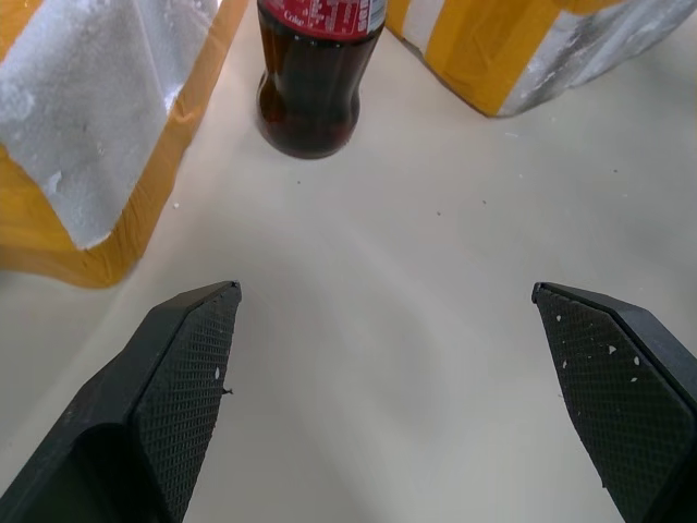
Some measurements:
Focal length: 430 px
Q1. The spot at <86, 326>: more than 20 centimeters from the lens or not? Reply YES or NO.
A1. NO

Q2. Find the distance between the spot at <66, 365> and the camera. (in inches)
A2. Approx. 6.3 inches

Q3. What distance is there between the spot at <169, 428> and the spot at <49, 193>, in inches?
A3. Approx. 3.8 inches

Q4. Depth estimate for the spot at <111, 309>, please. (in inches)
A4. Approx. 6.8 inches

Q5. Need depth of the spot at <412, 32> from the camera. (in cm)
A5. Approx. 26.3 centimeters

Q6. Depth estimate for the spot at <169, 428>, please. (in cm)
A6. Approx. 6.5 centimeters

